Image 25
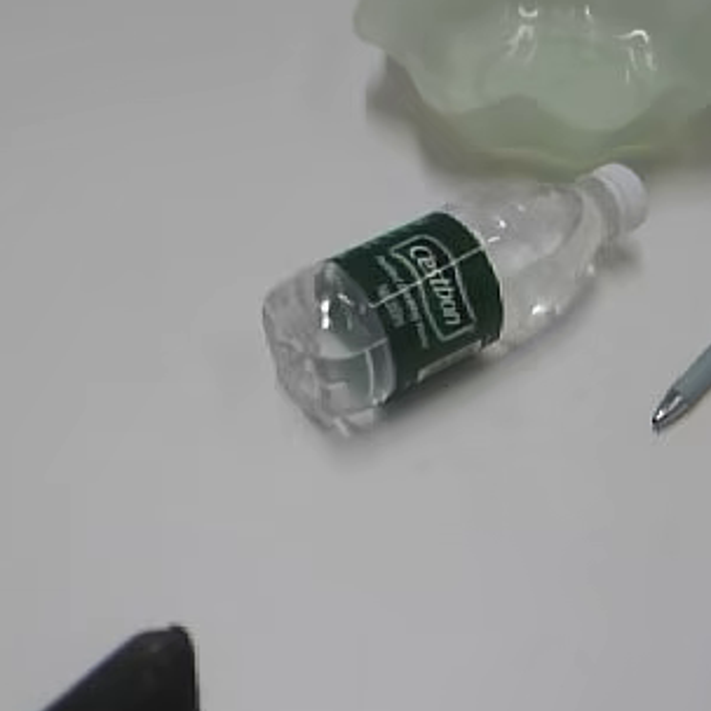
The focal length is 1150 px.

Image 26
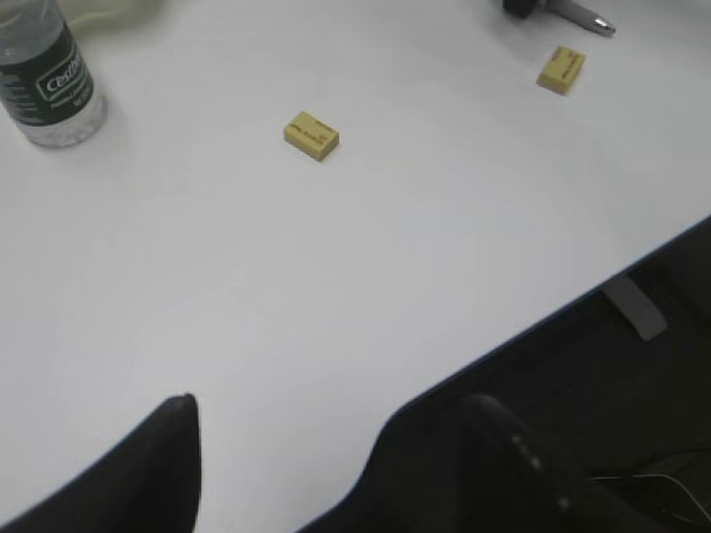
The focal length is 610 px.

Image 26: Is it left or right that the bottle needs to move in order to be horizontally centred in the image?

right

